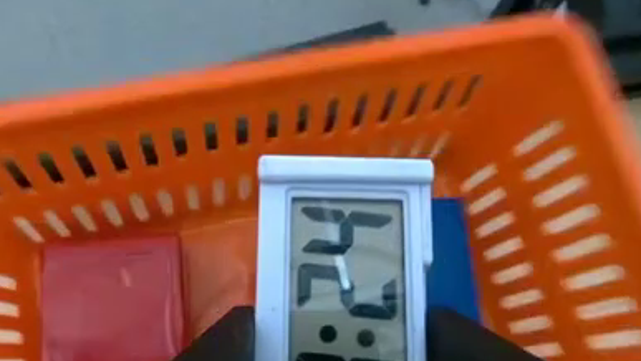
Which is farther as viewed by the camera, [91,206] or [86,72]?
[86,72]

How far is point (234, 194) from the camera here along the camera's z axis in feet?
0.476

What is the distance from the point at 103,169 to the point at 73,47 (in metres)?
1.099

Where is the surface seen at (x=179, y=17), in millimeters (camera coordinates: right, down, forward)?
(-295, -338, 1139)

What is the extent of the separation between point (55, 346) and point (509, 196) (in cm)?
12.3

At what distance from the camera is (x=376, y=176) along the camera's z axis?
4.11 inches

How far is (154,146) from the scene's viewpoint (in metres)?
0.117

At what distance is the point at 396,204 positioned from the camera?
105mm

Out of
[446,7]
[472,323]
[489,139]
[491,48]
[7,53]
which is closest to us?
[472,323]

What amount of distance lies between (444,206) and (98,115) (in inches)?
3.64

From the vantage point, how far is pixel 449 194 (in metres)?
0.162

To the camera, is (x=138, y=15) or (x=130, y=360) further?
(x=138, y=15)

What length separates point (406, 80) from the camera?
0.122 metres

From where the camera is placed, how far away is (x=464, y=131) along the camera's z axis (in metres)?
0.150

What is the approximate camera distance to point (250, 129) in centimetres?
12.1

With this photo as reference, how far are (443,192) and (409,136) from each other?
0.027 metres

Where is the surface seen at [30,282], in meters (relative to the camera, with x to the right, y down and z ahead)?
(-0.078, 0.027, 0.137)
